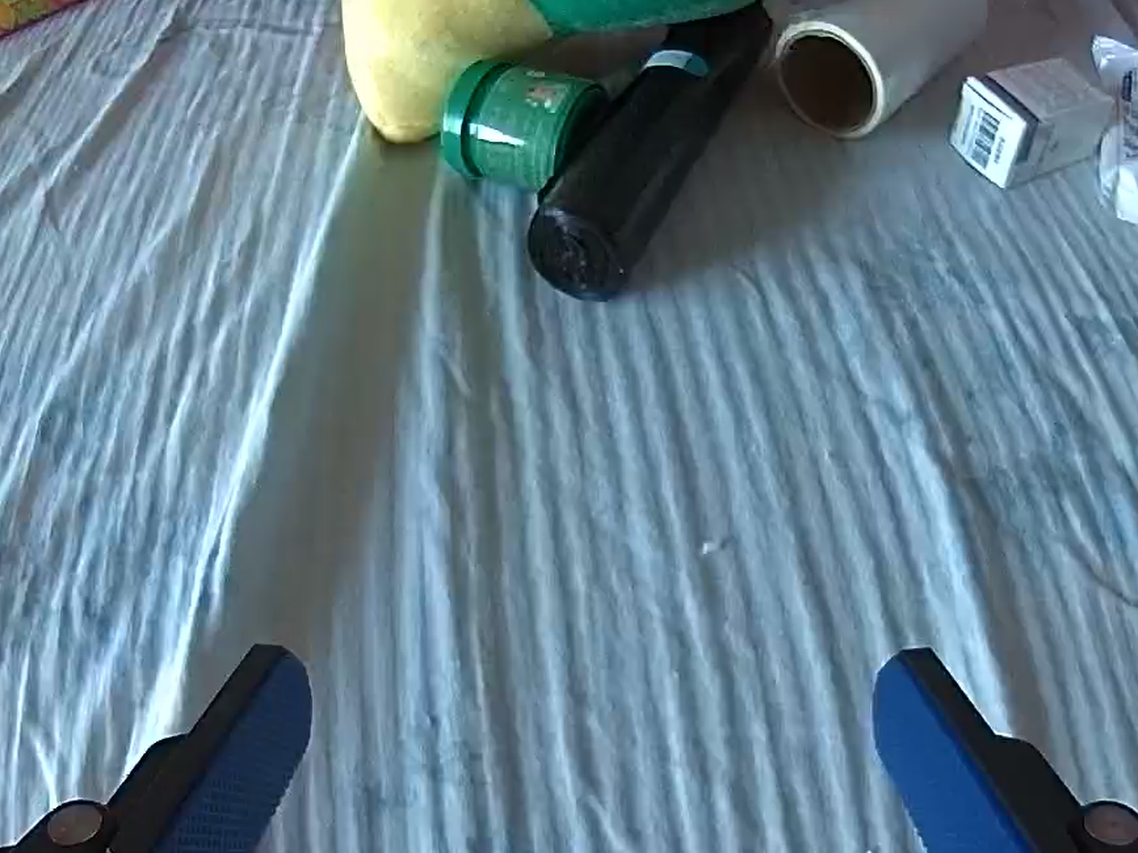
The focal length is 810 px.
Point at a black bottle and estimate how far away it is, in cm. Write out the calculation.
Position in the image: (649, 160)
Opposite edges: (599, 111), (694, 168)
Apparent span = √((694 − 599)² + (168 − 111)²) = 111 px
Actual span ≈ 3.4 cm
Distance = focal length × actual span ÷ apparent span = 810 × 3.4 ÷ 111 = 24.8 cm
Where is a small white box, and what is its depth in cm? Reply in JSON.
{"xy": [1023, 121], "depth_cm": 23.5}
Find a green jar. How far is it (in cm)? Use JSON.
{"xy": [511, 121], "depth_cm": 23.1}
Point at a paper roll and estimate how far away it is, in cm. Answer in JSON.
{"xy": [878, 42], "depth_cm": 24.0}
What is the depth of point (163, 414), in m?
0.226
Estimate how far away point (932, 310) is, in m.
0.232
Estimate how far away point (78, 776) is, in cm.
17.0
